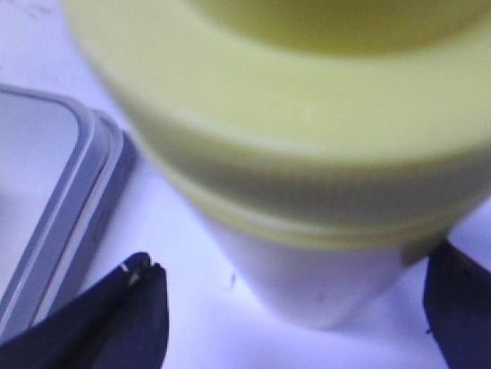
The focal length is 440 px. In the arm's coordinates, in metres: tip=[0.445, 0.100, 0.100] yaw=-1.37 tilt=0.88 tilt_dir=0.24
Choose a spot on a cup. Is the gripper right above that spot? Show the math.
Cup: at (336, 103)
Going straight down, the gripper lands at: (296, 288)
Error right in the picture ≈ 0.011 m
Error up in the picture ≈ 0.016 m
Picture right, in the arm's axes = (cos(yaw), sin(yaw)) = (cos(-1.37), sin(-1.37)) = (0.199, -0.980)
Picture up, in the arm's axes = (-sin(yaw), cos(yaw)) = (0.980, 0.199)
Move = error right · picture right + error up · picture up = 0.011 · (0.199, -0.980) + 0.016 · (0.980, 0.199) = (0.018, -0.008) m
Target = tip + move = (0.445, 0.100) + (0.018, -0.008) = (0.463, 0.092) m
Distance to move = √(0.018² + (-0.008)²) = 0.01970 m
Lined up (within 0.02 m)? 0.01970 < 0.02, so yes
